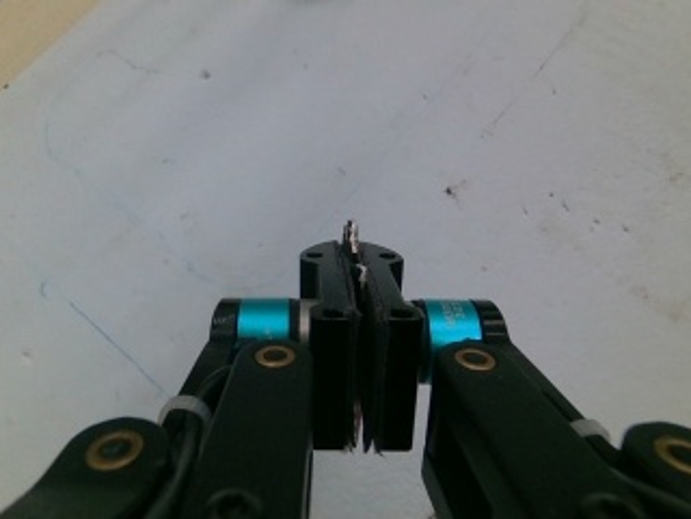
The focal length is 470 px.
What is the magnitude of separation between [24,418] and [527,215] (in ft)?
0.882

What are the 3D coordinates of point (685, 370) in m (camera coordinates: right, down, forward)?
(0.156, 0.051, 0.229)

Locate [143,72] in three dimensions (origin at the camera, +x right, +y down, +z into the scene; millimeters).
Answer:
(-120, -111, 268)

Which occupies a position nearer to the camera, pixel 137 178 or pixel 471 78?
pixel 137 178

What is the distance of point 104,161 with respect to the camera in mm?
251

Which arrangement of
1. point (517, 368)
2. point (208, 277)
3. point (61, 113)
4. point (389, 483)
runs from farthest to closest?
point (61, 113) → point (208, 277) → point (389, 483) → point (517, 368)

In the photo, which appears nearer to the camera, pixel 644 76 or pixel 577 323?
pixel 577 323

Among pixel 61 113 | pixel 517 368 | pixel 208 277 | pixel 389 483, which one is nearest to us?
pixel 517 368

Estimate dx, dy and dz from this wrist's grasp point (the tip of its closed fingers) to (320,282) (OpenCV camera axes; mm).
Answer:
(-4, -3, -17)

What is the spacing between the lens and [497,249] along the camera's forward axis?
24.3 centimetres

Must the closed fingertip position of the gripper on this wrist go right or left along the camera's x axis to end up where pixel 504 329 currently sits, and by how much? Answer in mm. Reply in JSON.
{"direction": "right", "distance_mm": 29}

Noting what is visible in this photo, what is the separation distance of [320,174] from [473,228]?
0.277 feet

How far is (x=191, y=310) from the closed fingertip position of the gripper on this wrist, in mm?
140

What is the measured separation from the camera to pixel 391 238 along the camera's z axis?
24.3 centimetres

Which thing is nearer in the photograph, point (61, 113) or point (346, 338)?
point (346, 338)

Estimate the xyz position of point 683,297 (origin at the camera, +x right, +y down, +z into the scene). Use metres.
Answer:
(0.161, 0.018, 0.239)

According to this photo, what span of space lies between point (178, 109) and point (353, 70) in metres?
0.103

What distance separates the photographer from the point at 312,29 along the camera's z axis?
27.9 cm

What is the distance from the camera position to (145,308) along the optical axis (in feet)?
0.749

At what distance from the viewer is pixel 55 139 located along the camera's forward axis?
25.3cm

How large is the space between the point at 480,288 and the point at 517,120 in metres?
0.099

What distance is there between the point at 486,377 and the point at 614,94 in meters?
0.261

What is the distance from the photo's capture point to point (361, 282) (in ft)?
0.332

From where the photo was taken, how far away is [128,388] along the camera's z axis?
21.7 cm

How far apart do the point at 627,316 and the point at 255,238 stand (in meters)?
0.185

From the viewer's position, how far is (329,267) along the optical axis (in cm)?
10.7

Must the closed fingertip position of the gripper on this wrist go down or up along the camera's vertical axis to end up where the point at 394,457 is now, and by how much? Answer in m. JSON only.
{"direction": "down", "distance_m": 0.082}
